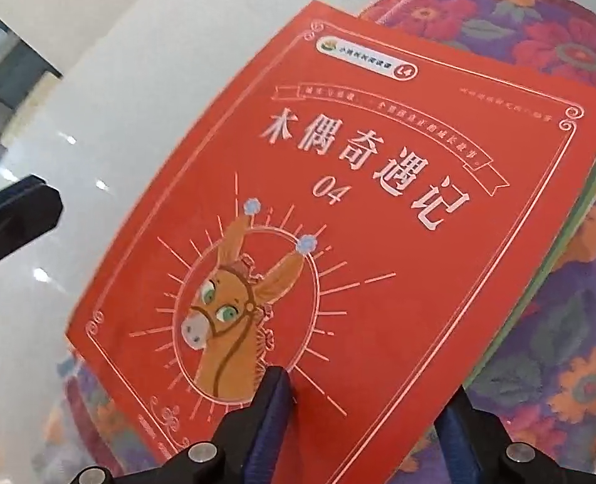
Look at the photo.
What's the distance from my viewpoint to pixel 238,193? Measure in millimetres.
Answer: I'd say 172 mm.
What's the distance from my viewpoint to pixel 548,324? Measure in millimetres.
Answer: I'd say 162 mm.
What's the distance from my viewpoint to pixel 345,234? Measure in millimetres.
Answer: I'd say 143 mm.
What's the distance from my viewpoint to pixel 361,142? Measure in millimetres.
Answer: I'd say 155 mm.
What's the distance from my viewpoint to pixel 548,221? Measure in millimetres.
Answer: I'd say 108 mm.
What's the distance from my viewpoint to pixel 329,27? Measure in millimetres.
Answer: I'd say 190 mm.
